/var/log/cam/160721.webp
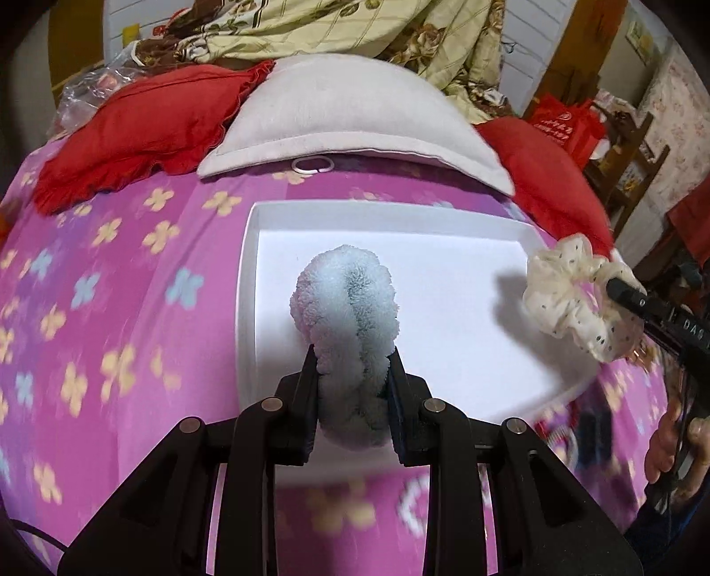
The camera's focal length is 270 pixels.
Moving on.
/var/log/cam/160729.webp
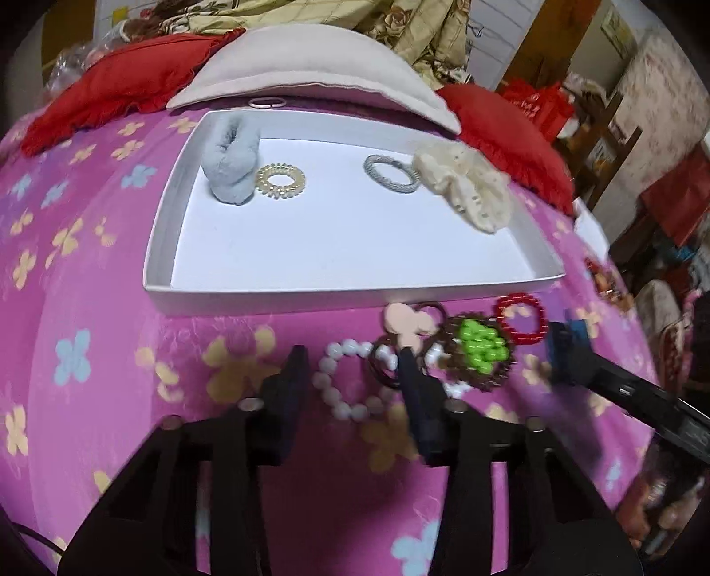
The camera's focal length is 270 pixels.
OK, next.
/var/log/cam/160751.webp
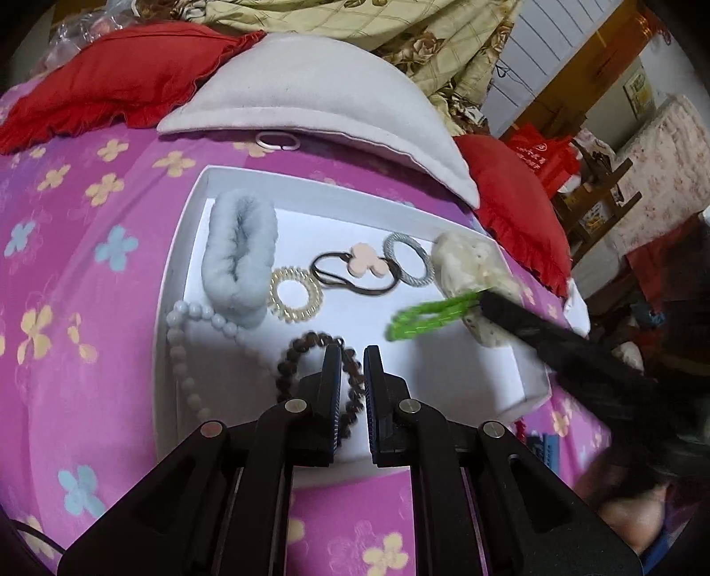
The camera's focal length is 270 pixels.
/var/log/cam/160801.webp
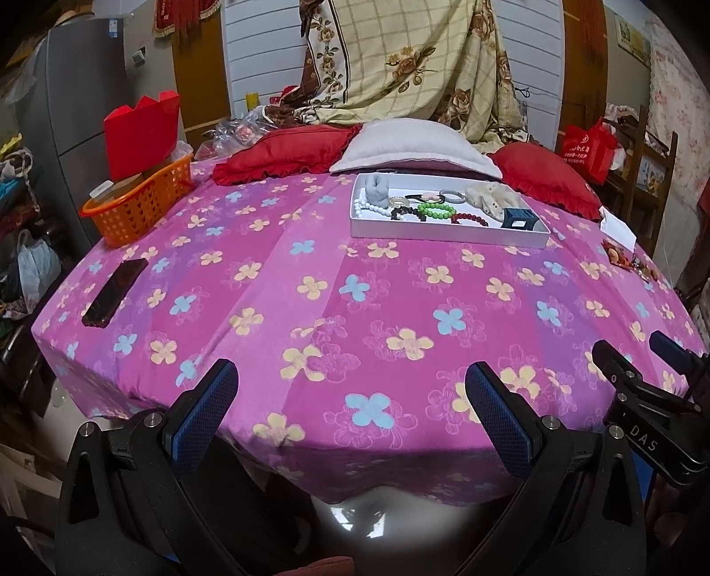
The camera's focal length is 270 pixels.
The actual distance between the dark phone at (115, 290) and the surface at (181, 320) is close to 7.5 inches.
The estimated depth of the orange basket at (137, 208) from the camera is 16.8 inches.
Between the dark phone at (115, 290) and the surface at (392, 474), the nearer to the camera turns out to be the surface at (392, 474).
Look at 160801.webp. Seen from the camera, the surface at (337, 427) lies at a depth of 8.1 inches.
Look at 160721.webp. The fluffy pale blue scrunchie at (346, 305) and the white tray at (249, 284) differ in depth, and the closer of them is the fluffy pale blue scrunchie.
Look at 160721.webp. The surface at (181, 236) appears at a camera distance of 8.7 inches.
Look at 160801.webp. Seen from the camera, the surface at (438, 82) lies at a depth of 31.5 inches.
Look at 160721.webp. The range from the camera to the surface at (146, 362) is 6.2 inches.
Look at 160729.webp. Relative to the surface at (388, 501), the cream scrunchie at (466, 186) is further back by 5.1 inches.
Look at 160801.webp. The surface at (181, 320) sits 11.7 inches from the camera.
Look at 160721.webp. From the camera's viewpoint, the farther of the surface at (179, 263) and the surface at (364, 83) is the surface at (364, 83).
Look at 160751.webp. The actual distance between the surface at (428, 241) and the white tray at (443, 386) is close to 6.3 inches.
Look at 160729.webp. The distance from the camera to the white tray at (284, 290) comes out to 5.1 inches.
